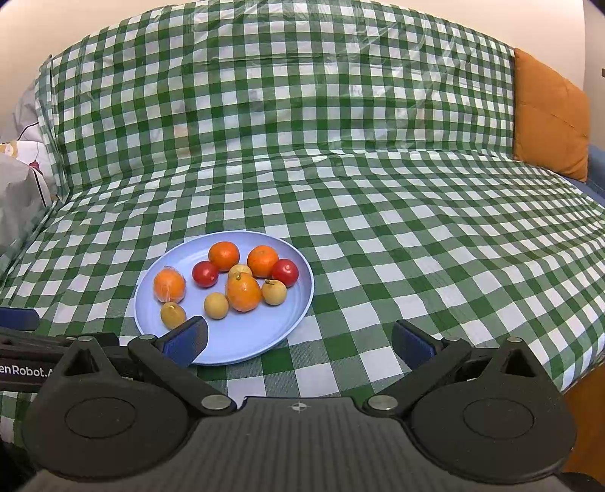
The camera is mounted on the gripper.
[request] Is the red tomato seen at [284, 270] too wide to grasp if the fingers open to 6.3 cm?
[reply] no
[request] Which is it in the photo: is the orange fruit seen at [223, 255] up or down from the blue plate seen at [238, 337]?
[reply] up
[request] Where the blue plate seen at [238, 337] currently is, that's where the yellowish fruit seen at [215, 304] should go; what's the move in the camera's left/right, up/down and forward/back directions? I need it in cm. Count left and up and forward as positive.
[reply] (-2.4, -3.1, -0.7)
